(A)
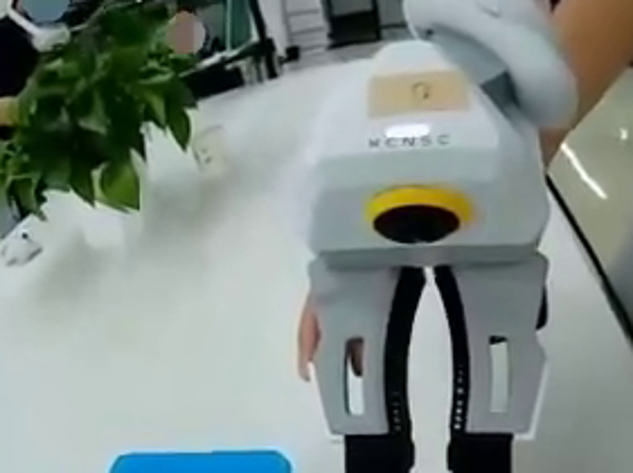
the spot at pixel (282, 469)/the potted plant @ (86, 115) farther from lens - the potted plant @ (86, 115)
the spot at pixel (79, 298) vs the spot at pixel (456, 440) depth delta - 447 millimeters
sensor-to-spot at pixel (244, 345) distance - 404 millimeters
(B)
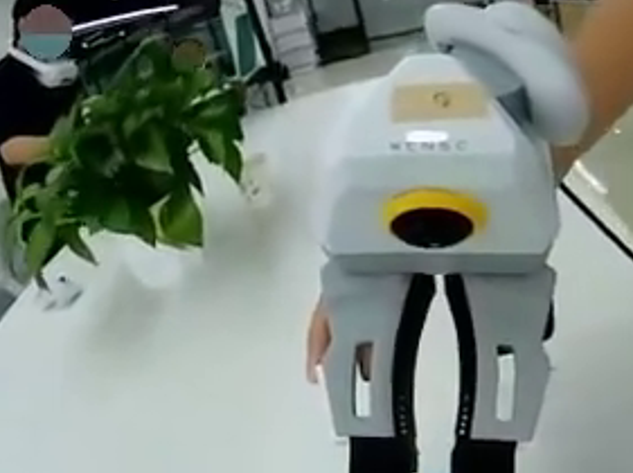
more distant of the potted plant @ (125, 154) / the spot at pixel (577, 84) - the potted plant @ (125, 154)
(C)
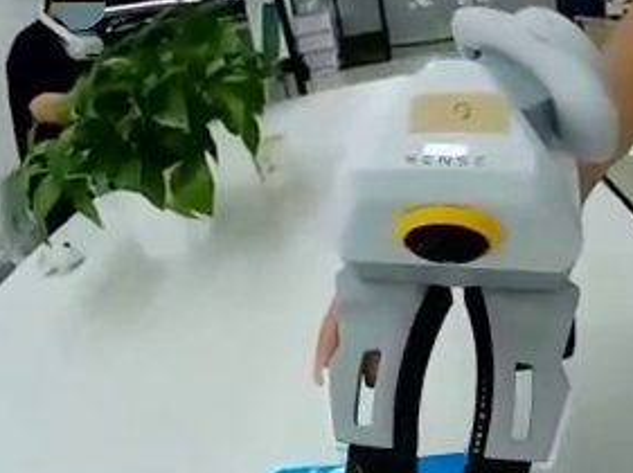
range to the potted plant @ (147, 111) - 526 millimeters
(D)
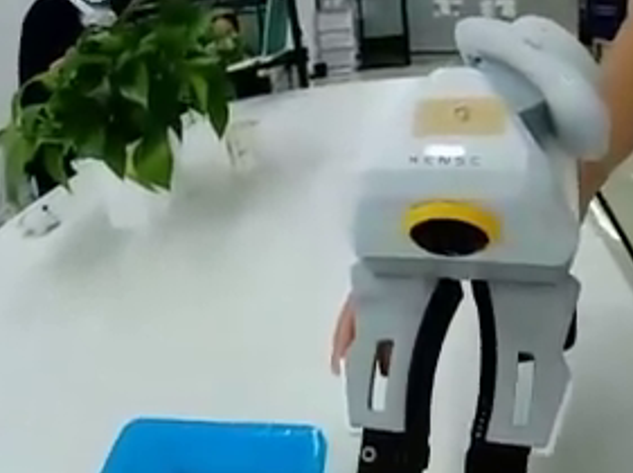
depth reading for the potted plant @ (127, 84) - 534 millimeters
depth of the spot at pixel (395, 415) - 159 millimeters
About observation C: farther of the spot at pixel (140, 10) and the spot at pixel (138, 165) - the spot at pixel (140, 10)
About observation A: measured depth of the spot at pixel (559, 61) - 115 millimeters
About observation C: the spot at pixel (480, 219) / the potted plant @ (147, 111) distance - 503 millimeters
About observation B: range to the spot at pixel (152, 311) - 649 millimeters
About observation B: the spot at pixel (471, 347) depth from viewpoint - 154 millimeters
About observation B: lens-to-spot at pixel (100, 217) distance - 553 millimeters
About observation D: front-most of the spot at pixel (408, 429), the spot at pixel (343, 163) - the spot at pixel (408, 429)
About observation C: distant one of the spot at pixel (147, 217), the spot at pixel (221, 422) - the spot at pixel (147, 217)
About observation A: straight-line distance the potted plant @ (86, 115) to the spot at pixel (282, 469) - 488 millimeters
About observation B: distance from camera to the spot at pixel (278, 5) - 6011 millimeters
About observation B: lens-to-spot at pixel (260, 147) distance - 1253 millimeters
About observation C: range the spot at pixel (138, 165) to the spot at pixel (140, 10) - 5653 millimeters
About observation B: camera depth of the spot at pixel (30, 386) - 603 millimeters
